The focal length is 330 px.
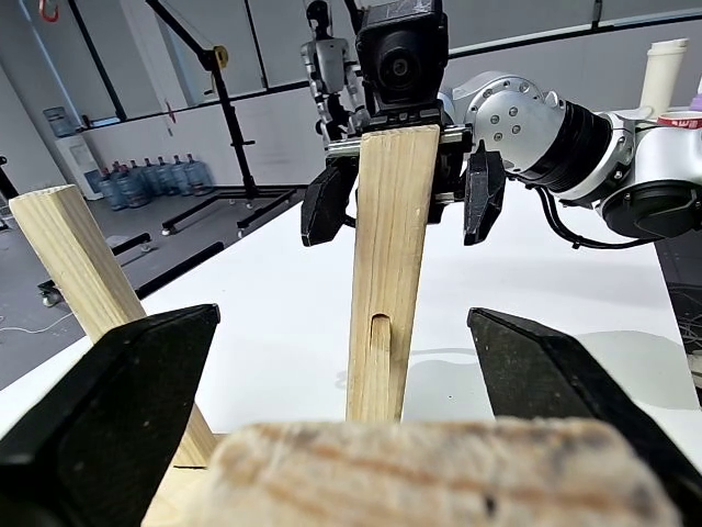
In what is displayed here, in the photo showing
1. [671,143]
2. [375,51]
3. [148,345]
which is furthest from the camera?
[671,143]

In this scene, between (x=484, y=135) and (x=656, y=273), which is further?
(x=656, y=273)

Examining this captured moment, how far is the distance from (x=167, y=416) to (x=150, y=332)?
1.9 centimetres

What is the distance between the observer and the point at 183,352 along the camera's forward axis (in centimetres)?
8.0

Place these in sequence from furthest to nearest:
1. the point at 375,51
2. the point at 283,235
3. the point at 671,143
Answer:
the point at 283,235, the point at 671,143, the point at 375,51

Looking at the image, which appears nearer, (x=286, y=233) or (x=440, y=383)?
(x=440, y=383)

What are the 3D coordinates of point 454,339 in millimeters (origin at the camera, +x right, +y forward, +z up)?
(111, 356, -56)

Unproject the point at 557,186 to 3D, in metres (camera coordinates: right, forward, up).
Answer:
(0.172, 0.277, 0.084)

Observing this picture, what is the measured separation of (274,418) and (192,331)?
0.250m

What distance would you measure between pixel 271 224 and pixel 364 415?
1.936 feet

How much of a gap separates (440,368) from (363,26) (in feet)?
0.906

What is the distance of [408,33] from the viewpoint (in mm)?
164

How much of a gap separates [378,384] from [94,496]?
15.5 cm

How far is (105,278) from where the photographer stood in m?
0.184

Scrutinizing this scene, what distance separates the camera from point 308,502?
0.076 metres

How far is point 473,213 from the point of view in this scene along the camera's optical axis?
0.485 feet

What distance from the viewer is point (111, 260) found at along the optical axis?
18.8 cm

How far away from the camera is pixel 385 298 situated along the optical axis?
0.179 metres

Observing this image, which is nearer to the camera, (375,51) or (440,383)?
(375,51)

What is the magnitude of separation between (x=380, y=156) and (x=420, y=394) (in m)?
0.224

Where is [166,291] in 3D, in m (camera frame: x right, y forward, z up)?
(-0.298, 0.539, -0.006)

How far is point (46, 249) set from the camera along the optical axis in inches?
6.81

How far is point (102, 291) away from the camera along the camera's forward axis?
0.184 metres
